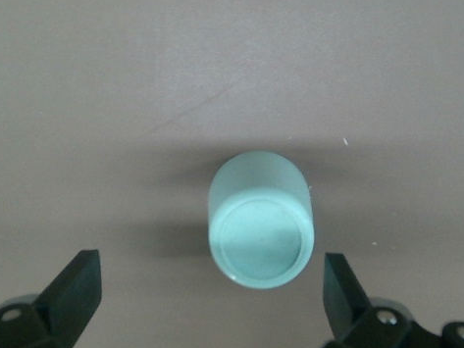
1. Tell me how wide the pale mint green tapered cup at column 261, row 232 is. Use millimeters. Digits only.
55
